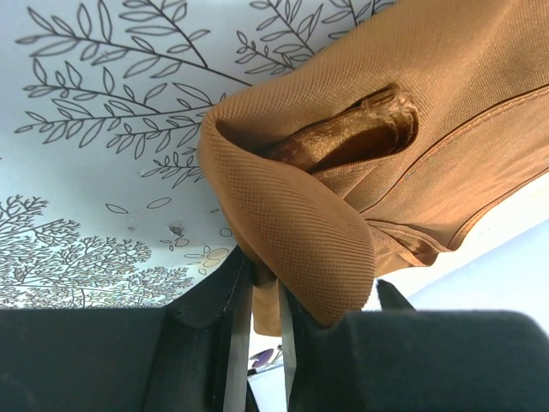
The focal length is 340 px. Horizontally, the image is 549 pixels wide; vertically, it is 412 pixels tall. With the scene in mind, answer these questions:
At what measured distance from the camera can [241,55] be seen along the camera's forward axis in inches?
2.89

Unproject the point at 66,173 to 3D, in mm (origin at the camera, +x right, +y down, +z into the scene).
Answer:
(-49, -9, 81)

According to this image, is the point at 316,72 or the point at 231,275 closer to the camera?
the point at 316,72

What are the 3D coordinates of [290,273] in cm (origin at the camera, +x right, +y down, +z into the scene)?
(0.6, 1.6, 8.4)

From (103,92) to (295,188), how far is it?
0.160ft

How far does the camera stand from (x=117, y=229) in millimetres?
107

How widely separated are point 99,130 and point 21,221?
0.120 ft

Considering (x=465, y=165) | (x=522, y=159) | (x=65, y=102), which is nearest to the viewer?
(x=65, y=102)

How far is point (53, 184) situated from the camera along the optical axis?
82 mm

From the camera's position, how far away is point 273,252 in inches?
3.38

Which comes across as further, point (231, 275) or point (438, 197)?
point (438, 197)

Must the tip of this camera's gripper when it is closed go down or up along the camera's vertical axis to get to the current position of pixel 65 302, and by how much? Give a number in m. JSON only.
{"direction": "down", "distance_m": 0.019}

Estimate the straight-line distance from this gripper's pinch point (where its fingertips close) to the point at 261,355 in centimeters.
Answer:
36.4

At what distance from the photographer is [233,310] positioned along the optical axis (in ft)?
0.248

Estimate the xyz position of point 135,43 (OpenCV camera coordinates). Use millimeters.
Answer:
(-25, -31, 63)

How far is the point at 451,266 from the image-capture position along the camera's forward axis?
20.53 inches

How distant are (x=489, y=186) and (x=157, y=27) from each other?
22.9 cm

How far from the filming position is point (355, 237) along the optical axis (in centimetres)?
9.2

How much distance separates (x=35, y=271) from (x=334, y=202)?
9.8 centimetres

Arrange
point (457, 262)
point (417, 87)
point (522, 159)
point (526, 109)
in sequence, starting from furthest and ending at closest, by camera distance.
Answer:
point (457, 262) → point (522, 159) → point (526, 109) → point (417, 87)

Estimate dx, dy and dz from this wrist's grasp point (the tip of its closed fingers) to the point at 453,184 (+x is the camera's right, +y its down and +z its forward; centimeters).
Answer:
(10.4, -3.2, 3.6)

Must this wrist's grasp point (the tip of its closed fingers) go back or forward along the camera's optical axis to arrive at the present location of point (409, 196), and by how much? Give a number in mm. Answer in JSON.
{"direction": "forward", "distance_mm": 23}

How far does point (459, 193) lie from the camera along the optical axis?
0.662 ft

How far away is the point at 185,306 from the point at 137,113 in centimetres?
4.5

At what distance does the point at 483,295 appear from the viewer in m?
0.568

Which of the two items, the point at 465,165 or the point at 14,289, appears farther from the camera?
the point at 465,165

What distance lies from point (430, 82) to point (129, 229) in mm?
102
